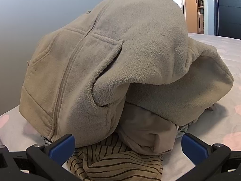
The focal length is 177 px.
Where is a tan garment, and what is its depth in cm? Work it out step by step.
Pixel: (147, 129)
Opposite edges: (137, 152), (154, 113)
Size in the image = √((154 - 137)² + (152 - 113)²) = 43 px
Physical size ≈ 7.2 cm
Distance from the camera = focal length · physical size / size in the image = 177 · 7.2 / 43 = 29.6 cm
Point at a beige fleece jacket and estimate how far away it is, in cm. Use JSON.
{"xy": [128, 64], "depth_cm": 20.0}
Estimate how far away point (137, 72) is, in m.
0.198
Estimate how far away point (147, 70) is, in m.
0.200
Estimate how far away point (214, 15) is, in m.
2.067
